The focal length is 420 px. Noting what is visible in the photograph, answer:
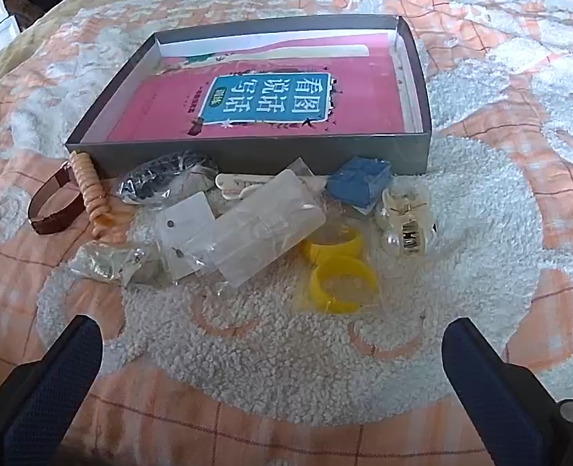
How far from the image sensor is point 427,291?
23.2 cm

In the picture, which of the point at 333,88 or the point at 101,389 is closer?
the point at 101,389

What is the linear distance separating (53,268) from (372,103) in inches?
12.10

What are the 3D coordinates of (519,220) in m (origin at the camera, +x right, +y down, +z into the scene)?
(0.156, -0.006, 0.251)

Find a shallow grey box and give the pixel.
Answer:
(248, 152)

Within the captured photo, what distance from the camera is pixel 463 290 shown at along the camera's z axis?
229 millimetres

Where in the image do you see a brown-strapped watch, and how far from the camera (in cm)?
(49, 204), 32.9 cm

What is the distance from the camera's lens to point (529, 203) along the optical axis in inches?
10.13

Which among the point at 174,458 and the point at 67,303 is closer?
the point at 174,458

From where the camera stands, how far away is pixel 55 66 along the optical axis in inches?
21.37

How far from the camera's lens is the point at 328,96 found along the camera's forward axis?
38.4cm

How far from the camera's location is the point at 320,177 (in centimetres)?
28.3

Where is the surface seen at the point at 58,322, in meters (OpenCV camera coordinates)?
(-0.155, 0.064, 0.254)

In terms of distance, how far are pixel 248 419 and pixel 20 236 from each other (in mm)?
248

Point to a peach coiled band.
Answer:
[90,193]

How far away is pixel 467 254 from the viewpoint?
9.63 inches

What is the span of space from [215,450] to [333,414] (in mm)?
68

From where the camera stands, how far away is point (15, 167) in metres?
0.373

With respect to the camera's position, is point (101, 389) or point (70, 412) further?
point (101, 389)

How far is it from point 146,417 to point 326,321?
0.387ft
